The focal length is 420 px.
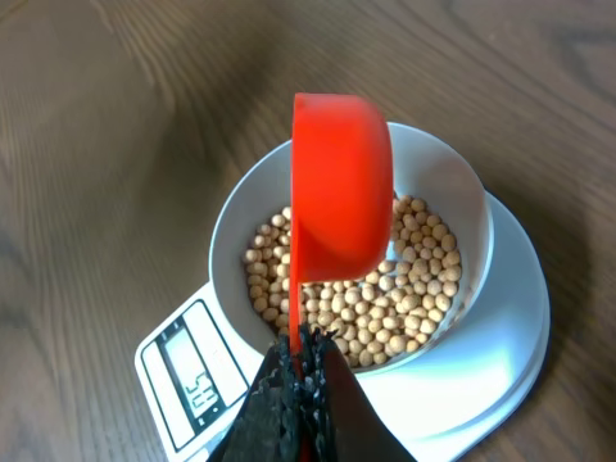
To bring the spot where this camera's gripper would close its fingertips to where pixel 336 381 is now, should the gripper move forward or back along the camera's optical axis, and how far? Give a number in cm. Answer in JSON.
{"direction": "back", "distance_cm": 2.2}

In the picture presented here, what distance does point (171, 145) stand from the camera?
0.372m

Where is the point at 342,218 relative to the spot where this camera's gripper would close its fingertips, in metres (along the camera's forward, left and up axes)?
(0.020, -0.013, 0.038)

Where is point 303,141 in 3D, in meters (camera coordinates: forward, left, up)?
(0.117, 0.001, 0.025)

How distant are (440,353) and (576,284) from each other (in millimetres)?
90

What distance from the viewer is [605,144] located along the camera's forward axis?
0.813 feet

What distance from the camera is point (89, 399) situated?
10.73 inches

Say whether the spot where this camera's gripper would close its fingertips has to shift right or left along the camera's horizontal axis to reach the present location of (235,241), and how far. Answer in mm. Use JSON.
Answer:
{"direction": "left", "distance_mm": 31}

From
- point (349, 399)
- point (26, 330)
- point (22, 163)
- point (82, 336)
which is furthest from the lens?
point (22, 163)

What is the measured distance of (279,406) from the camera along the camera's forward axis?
0.071m

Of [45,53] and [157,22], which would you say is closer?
[157,22]

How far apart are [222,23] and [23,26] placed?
415 mm

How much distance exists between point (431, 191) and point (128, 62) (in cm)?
41.9

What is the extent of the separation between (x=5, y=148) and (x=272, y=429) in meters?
0.547

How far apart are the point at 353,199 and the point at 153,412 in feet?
0.650

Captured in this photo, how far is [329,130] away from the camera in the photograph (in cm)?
12.0

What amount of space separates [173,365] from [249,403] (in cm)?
19.3

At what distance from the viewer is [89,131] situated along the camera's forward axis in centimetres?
42.7

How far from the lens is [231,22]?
0.441 m

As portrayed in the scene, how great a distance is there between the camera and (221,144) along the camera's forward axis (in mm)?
351

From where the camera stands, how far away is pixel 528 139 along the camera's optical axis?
26.4cm

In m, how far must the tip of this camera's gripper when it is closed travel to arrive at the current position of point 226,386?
0.146

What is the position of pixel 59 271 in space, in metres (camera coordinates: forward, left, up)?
(0.341, 0.209, -0.034)

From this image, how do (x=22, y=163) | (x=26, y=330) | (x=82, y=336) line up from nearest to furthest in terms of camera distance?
(x=82, y=336) < (x=26, y=330) < (x=22, y=163)

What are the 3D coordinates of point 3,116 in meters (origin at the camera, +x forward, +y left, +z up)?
(0.509, 0.388, 0.146)

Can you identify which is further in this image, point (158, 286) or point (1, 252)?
point (1, 252)

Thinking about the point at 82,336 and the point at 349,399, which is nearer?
the point at 349,399
